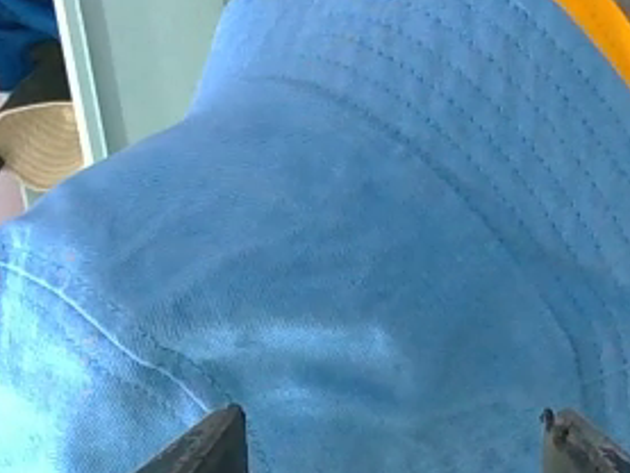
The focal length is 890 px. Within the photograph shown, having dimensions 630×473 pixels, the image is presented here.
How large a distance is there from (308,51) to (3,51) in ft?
1.57

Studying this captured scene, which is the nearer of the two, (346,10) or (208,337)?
(208,337)

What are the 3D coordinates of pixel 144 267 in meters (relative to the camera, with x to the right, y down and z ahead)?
(-0.036, 0.007, 0.194)

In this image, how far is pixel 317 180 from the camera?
0.21 metres

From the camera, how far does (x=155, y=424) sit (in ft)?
0.63

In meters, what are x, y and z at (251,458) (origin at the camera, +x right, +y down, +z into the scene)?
(-0.013, 0.047, 0.186)

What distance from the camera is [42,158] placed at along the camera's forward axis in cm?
63.8

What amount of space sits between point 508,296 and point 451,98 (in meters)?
0.05

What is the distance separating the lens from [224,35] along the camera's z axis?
0.30 m

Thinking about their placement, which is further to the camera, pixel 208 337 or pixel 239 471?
pixel 208 337

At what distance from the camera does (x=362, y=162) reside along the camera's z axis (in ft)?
0.70

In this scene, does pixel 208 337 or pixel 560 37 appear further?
pixel 560 37

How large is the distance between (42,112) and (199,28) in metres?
0.15

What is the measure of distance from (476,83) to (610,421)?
9.0 cm

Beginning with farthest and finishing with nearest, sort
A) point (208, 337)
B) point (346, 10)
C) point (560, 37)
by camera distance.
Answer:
point (346, 10) > point (560, 37) > point (208, 337)

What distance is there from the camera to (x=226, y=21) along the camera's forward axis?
30.1 cm

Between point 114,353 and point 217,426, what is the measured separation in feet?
0.19

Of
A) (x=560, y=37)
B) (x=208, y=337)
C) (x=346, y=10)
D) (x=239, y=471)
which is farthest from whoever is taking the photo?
(x=346, y=10)

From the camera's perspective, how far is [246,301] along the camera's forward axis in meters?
0.19

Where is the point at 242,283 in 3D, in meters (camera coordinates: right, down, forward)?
(-0.015, 0.010, 0.190)

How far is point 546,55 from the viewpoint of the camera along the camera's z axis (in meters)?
0.22

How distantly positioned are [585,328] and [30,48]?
52.9 cm

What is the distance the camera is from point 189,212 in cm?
20.7
